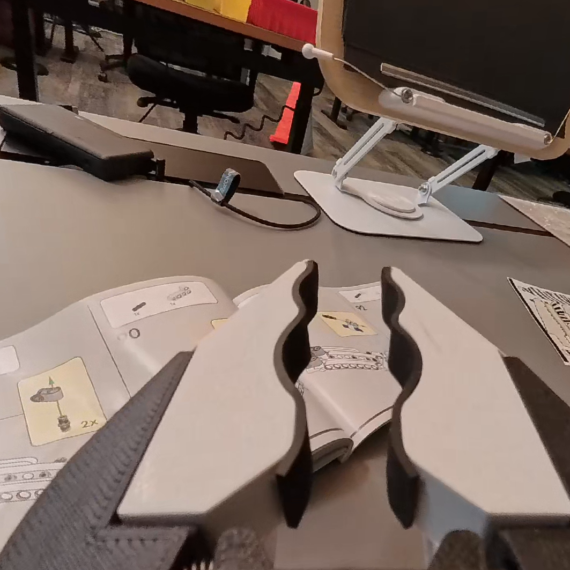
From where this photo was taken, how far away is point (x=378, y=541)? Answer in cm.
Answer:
17.8
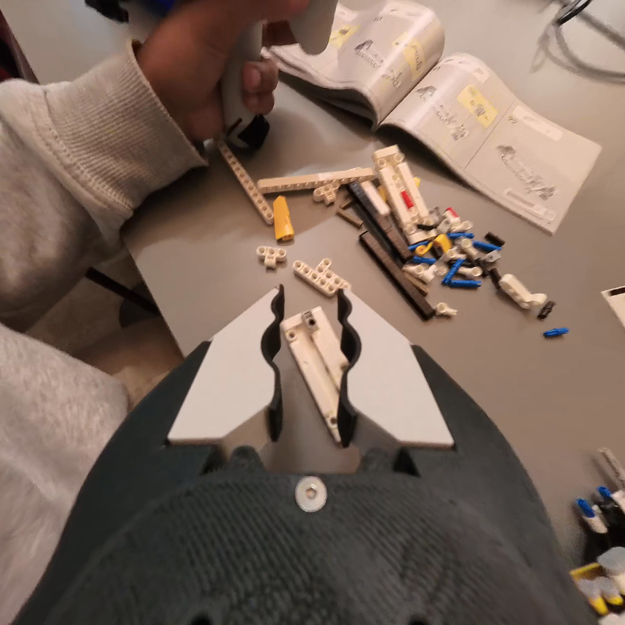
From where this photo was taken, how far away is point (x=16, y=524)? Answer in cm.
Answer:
12.4
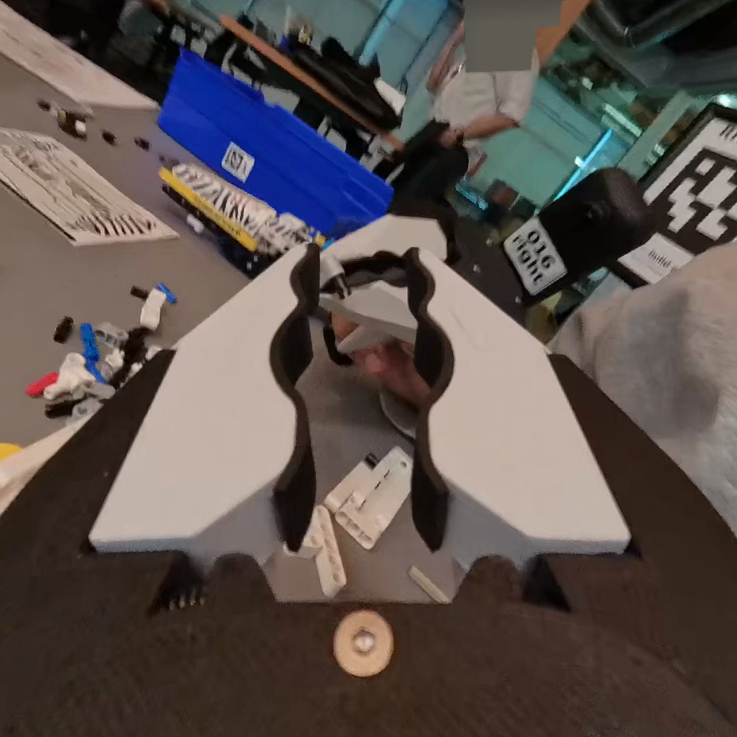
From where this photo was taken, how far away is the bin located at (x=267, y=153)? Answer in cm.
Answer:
58.0
